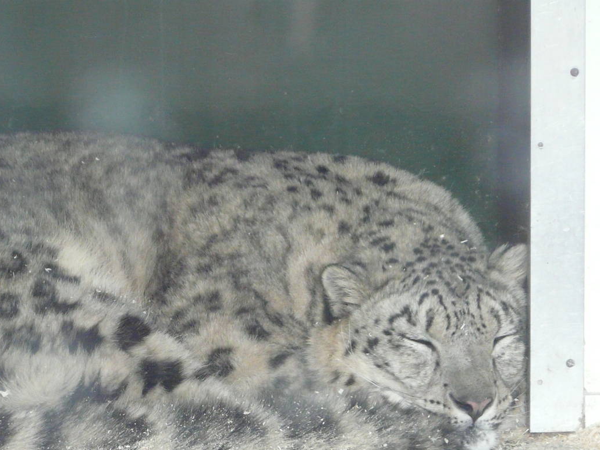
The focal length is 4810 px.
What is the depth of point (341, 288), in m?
4.597
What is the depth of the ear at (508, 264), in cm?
465.0
